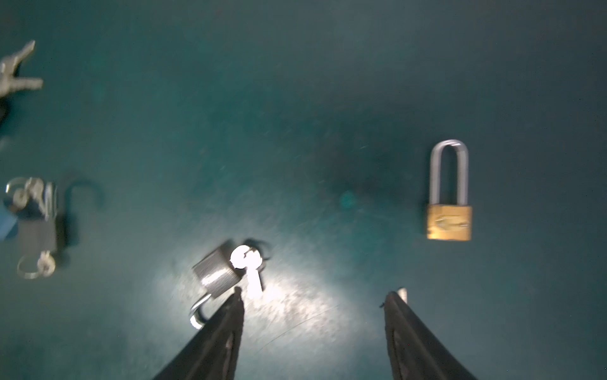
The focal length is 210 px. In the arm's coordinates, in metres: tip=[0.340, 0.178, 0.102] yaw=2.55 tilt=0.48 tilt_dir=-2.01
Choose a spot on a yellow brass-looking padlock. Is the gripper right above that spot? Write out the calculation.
Yellow brass-looking padlock: at (450, 218)
Going straight down, the gripper lands at: (320, 247)
Error right in the picture ~ 0.099 m
Error up in the picture ~ 0.024 m
Picture right, in the arm's axes = (cos(yaw), sin(yaw)) = (cos(2.55), sin(2.55)) = (-0.830, 0.558)
Picture up, in the arm's axes = (-sin(yaw), cos(yaw)) = (-0.558, -0.830)
Move = error right * picture right + error up * picture up = 0.099 * (-0.830, 0.558) + 0.024 * (-0.558, -0.830) = (-0.096, 0.035) m
Target = tip + move = (0.340, 0.178) + (-0.096, 0.035) = (0.244, 0.213) m
Length of the move = sqrt((-0.096)**2 + 0.035**2) = 0.102 m
Lined up (within 0.02 m)? 0.102 >= 0.02, so no
